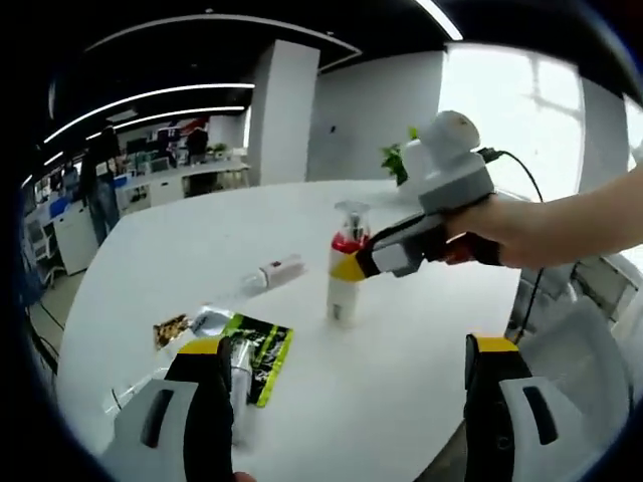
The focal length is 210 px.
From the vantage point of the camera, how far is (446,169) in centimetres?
13.9

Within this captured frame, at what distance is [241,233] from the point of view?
516mm

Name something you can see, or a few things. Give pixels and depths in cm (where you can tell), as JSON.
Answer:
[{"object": "silvery packet", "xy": [207, 320], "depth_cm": 24.8}, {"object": "small gold-patterned packet", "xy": [171, 329], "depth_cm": 21.2}, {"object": "red band", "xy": [348, 244]}]

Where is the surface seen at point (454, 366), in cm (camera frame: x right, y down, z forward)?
(14.9, 15.7, 22.2)

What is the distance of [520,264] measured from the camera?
12.6 cm

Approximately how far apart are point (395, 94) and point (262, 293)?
2.805 meters

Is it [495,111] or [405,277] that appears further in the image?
[495,111]

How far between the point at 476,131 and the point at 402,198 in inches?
38.91

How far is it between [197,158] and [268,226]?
10.235 feet

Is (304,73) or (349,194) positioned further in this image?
(304,73)

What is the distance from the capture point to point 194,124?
3.923 m

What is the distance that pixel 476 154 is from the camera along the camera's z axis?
0.418ft

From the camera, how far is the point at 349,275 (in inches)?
8.42

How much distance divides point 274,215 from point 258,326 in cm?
46.6

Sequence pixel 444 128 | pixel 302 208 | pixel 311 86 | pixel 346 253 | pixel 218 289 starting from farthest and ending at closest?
pixel 311 86 > pixel 302 208 > pixel 218 289 > pixel 346 253 > pixel 444 128

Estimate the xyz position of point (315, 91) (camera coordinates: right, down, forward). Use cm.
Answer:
(-46.5, -276.3, 301.6)

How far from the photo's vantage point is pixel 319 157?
3.322 m

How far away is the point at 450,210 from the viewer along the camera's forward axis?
0.484 feet
